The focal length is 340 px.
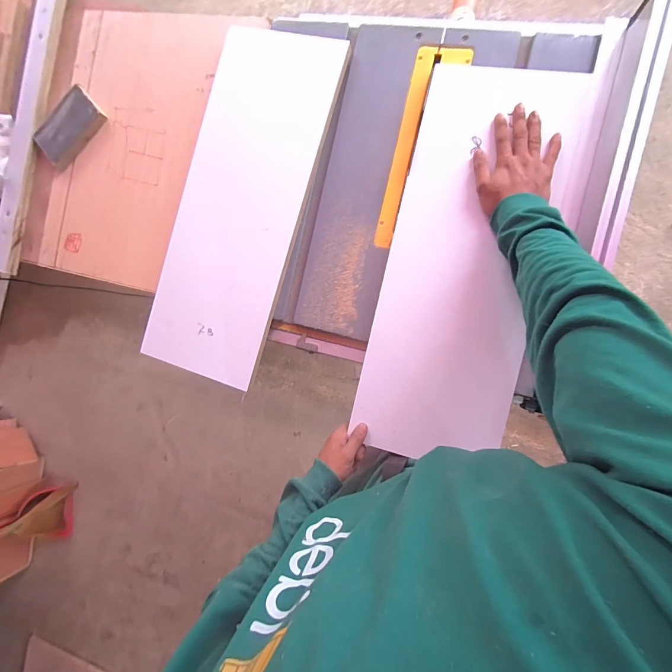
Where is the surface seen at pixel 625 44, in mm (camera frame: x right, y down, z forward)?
(444, -448, 518)

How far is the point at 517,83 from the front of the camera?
553 millimetres

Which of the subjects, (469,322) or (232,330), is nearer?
(469,322)

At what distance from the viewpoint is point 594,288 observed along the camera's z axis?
33.0 centimetres

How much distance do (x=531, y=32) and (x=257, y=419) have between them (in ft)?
4.793

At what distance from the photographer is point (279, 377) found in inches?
60.87

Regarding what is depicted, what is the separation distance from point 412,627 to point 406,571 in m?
0.052

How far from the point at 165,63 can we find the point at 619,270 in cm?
154.4

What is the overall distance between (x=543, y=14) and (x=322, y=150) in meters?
1.494

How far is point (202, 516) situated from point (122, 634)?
0.692m

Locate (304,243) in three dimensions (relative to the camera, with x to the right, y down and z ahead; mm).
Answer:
(-59, -174, 638)

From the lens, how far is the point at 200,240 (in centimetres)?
65.5

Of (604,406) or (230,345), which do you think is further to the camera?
(230,345)

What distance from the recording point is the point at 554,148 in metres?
0.523

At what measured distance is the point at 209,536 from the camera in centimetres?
146.6

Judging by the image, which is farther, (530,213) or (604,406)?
(530,213)

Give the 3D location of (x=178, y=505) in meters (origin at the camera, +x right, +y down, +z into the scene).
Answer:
(-0.696, 0.751, 1.491)

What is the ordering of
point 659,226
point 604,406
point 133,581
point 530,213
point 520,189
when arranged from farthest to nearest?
1. point 133,581
2. point 659,226
3. point 520,189
4. point 530,213
5. point 604,406

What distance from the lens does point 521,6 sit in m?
1.372

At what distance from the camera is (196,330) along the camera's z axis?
65.2 centimetres

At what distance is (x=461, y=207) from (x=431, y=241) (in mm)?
72

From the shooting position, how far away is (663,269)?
128.9 centimetres

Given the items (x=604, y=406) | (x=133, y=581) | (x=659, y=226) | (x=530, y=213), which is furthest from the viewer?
(x=133, y=581)
